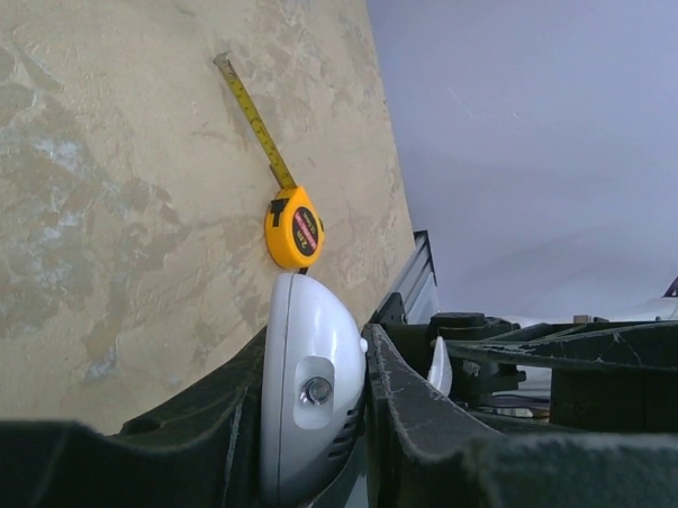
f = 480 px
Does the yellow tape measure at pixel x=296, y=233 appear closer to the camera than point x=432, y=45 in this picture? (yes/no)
Yes

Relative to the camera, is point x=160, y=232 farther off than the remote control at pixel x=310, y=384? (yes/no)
Yes

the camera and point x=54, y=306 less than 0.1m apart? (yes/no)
No

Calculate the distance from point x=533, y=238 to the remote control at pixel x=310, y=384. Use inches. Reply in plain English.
The distance of point x=533, y=238 from the remote control at pixel x=310, y=384 is about 28.3in.

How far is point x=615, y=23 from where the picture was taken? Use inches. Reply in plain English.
The estimated depth of point x=615, y=23 from the camera is 23.7in.

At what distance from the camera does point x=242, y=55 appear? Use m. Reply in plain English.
Point x=242, y=55 sits 0.369m from the camera.

